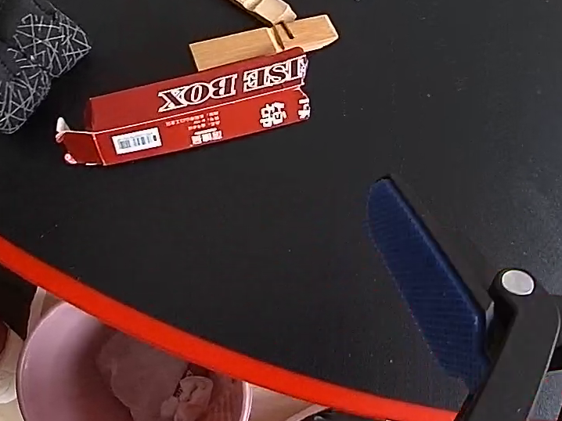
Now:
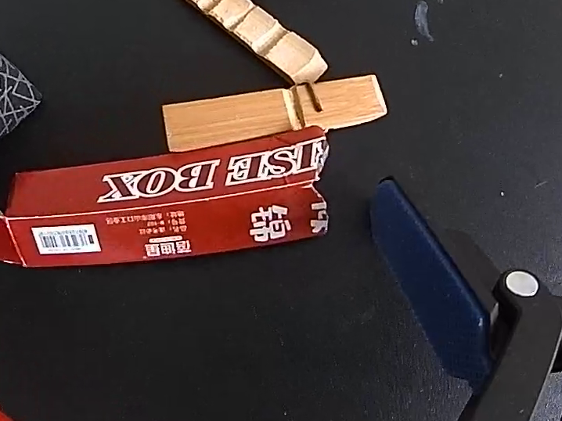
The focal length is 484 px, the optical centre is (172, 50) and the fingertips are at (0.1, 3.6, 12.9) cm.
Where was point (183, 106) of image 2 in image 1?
[203, 43]
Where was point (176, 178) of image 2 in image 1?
[210, 89]
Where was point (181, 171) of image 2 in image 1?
[213, 84]
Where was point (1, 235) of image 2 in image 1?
[86, 144]
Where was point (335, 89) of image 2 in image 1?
[301, 24]
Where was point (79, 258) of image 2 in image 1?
[147, 152]
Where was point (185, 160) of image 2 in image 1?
[214, 75]
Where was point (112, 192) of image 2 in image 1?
[167, 103]
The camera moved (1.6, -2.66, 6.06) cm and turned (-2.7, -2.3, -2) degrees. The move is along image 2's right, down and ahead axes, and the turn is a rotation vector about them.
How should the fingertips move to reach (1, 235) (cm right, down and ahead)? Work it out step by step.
In image 1: (86, 144)
Lens distortion: too large to triangulate
Depth ≈ 11.2 cm
Right of the camera ≈ -4.4 cm
Down from the camera ≈ 4.7 cm
Offset = (right, down, depth) − fingertips = (-4.4, 4.7, 11.2) − (0.1, 3.6, 12.9) = (-4.5, 1.1, -1.7) cm
Would closing now pinch that exact spot? maybe
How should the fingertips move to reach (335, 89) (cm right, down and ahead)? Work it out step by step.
In image 1: (301, 24)
Lens distortion: small
Without the rotation = (301, 24) rotated by (2.7, 2.3, 2) degrees = (324, 6)
Disparity in y = 6 − 89 = -83 px
Pixels from centre = 6 − 50 = -44 px
Depth = (focal length × move down − pixels from centre × move ahead) ÷ disparity = (484 × (-2.66) − (-44) × 6.06) ÷ (-83) = (-1287.44 − (-266.64)) ÷ (-83) = -1020.8 ÷ (-83) = 12.3 cm
Right of the camera ≈ 4.3 cm
Down from the camera ≈ 1.0 cm
Offset = (right, down, depth) − fingertips = (4.3, 1.0, 12.3) − (0.1, 3.6, 12.9) = (4.2, -2.6, -0.6) cm
Would closing now pinch that exact spot? no
